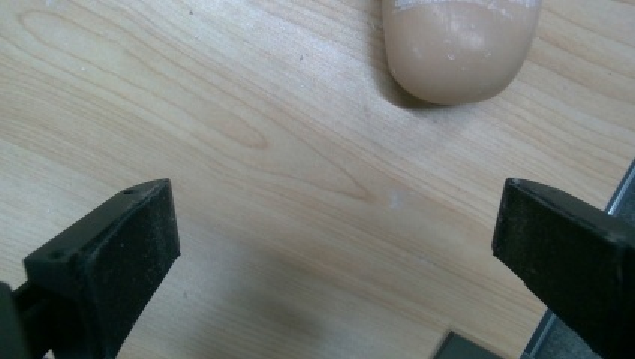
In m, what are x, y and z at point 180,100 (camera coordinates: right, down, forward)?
(-0.054, -0.032, 0.130)

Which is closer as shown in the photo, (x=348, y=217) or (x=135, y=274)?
(x=135, y=274)

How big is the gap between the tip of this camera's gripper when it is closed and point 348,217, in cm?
2.8

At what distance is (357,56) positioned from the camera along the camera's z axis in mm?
131

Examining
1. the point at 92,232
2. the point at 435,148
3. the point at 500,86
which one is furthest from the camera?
the point at 435,148

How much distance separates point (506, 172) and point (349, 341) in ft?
0.334

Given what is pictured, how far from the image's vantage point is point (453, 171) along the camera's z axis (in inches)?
5.46

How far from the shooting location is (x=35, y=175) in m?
0.130

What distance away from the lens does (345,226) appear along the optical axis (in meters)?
0.139

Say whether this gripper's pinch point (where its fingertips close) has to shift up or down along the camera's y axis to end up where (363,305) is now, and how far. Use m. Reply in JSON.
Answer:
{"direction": "down", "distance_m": 0.048}

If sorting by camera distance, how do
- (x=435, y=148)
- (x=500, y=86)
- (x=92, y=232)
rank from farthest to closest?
1. (x=435, y=148)
2. (x=500, y=86)
3. (x=92, y=232)

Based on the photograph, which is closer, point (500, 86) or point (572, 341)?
point (500, 86)

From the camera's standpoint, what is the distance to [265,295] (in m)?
0.141

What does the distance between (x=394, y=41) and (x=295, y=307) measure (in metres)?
0.114

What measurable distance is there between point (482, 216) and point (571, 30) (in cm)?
8.5

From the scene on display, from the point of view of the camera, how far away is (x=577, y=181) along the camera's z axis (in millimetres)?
142

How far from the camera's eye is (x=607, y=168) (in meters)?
0.142

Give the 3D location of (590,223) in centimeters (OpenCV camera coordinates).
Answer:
(5.4, 0.8, 6.3)

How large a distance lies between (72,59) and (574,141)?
0.209 meters

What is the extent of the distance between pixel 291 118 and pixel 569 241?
9.9 cm

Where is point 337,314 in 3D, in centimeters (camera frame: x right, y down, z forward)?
(1.0, 6.0, 14.4)

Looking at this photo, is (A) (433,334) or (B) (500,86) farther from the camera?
(A) (433,334)

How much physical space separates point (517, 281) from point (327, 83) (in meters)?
0.122

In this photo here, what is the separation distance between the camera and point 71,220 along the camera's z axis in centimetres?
13.3

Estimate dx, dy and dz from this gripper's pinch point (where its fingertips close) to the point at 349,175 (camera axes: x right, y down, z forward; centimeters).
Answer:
(0.5, -1.0, 2.4)

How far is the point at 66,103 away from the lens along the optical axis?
0.419ft

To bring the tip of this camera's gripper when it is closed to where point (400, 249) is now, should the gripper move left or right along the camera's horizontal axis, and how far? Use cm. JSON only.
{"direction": "right", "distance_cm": 2.8}
